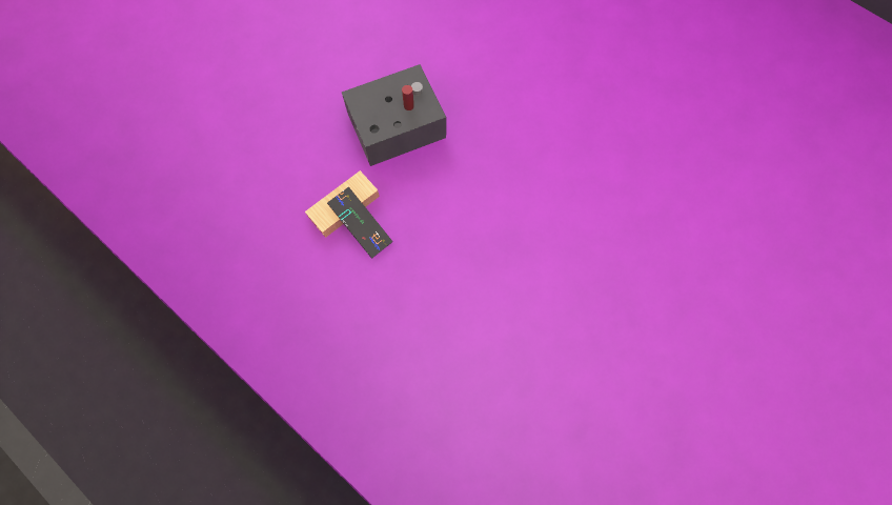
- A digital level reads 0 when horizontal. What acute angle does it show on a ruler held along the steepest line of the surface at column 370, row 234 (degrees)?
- approximately 18 degrees
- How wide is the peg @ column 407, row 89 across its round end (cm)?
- approximately 1.6 cm
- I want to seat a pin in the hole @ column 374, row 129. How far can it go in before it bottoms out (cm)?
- approximately 1.1 cm
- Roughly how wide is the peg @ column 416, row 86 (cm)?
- approximately 1.7 cm
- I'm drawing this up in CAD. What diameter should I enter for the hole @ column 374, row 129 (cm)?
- approximately 1.4 cm
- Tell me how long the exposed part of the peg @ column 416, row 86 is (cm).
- approximately 1.0 cm
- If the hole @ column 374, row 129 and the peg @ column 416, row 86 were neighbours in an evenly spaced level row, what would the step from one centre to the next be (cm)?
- approximately 9.2 cm
